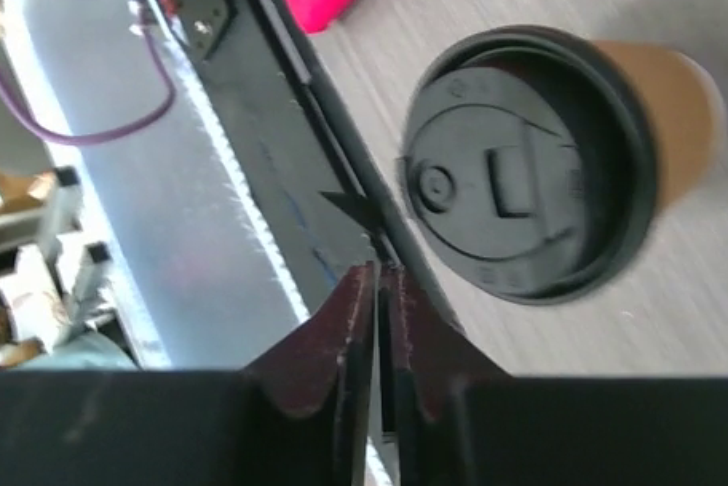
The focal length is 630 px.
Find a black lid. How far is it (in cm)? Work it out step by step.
Position in the image: (527, 167)
Endpoints: (490, 33), (565, 297)
Size in the image = sqrt((565 - 490)^2 + (297 - 33)^2) = 274 px
Actual size ≈ 8.3 cm
Depth = focal length * actual size / size in the image = 630 * 8.3 / 274 = 19.1 cm
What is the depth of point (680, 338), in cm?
27.4
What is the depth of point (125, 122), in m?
0.674
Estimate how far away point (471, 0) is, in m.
0.308
